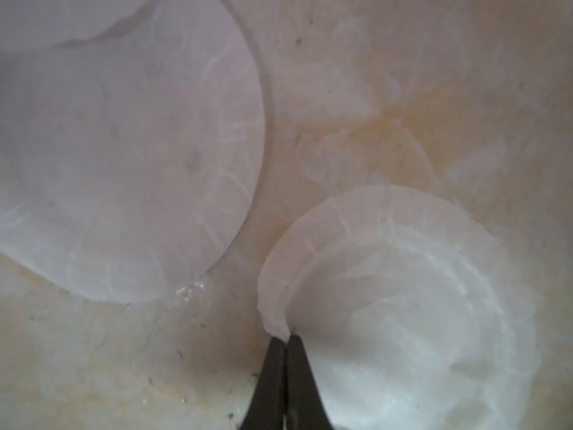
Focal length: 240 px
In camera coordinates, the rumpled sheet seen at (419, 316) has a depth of 10 cm.
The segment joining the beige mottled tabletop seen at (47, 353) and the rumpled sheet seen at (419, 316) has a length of 15 cm.
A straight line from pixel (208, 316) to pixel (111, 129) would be 7 cm long.
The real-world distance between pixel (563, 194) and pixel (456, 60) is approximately 6 cm.
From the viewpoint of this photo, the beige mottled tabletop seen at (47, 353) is 10 cm away.
